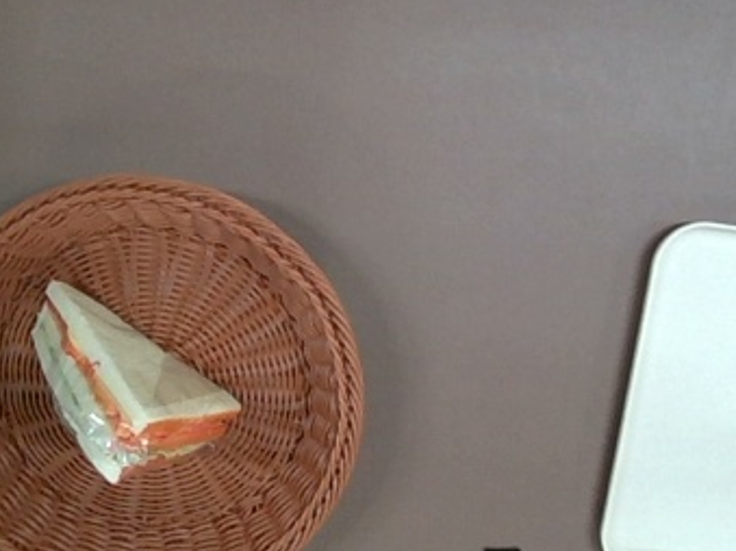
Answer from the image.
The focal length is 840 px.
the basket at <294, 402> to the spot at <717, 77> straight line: 0.366 metres
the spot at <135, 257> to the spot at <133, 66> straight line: 0.129 metres
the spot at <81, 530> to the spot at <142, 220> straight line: 0.226 metres
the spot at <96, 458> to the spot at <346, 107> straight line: 0.278 metres
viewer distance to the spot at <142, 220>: 0.556 metres
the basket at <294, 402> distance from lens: 0.588 metres
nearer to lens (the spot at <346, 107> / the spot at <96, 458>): The spot at <96, 458>
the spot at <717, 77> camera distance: 0.579 metres
